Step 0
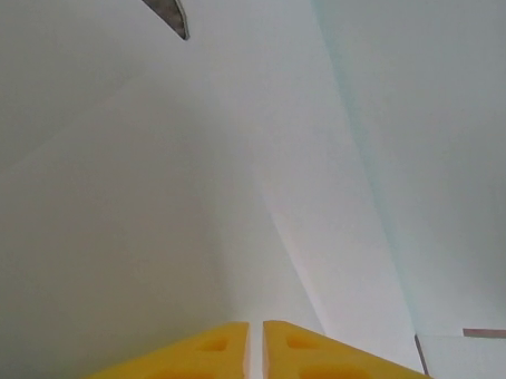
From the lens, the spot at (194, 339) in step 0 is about 0.081 metres away.
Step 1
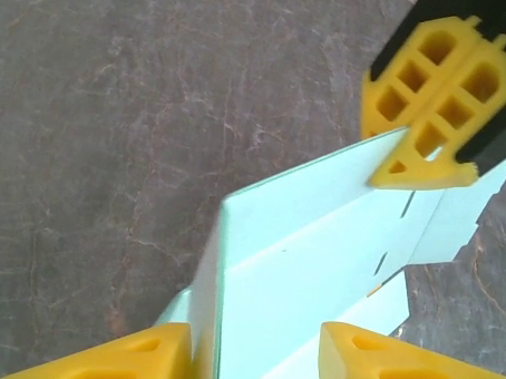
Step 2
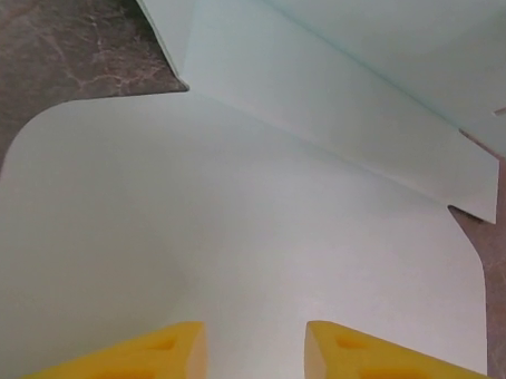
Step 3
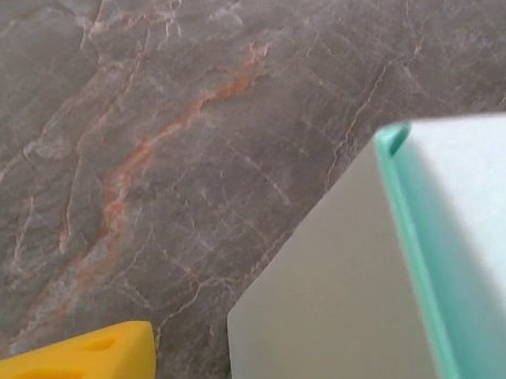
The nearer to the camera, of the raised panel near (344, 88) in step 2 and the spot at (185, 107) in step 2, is the spot at (185, 107) in step 2.
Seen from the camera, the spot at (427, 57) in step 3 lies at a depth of 0.186 metres.
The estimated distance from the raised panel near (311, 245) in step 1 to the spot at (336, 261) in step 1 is 0.033 metres.
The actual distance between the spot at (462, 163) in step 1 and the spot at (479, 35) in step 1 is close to 0.040 metres.
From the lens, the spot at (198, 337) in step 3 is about 0.131 metres away.
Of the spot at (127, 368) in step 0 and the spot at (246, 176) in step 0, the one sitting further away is the spot at (246, 176) in step 0.
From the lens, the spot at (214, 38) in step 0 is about 0.094 metres away.
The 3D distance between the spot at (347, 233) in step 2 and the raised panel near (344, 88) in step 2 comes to 0.054 metres.
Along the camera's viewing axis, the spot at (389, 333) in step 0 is 0.177 metres out.
